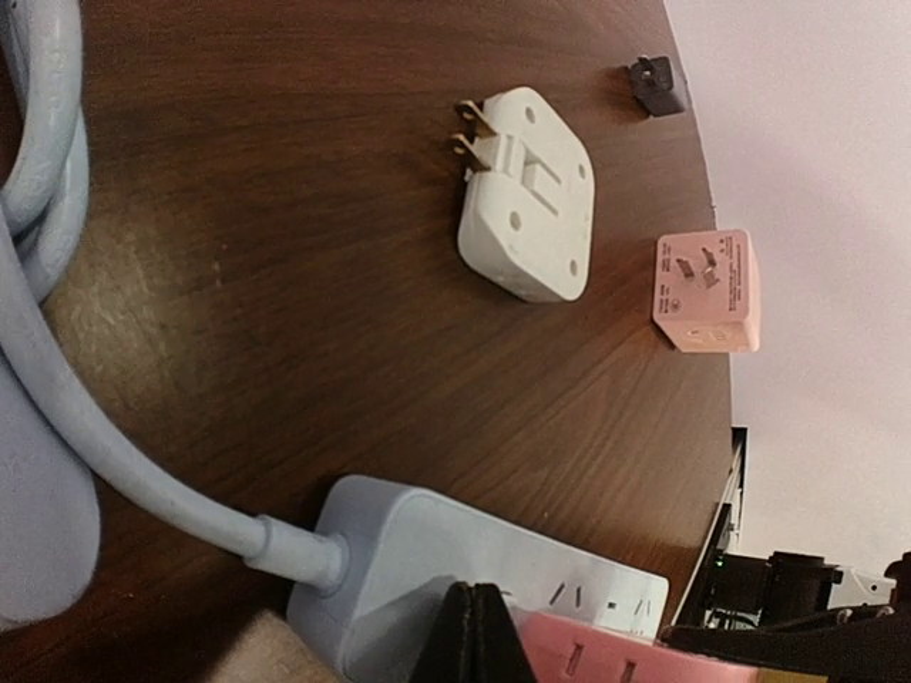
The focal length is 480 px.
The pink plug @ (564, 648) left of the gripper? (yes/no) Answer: no
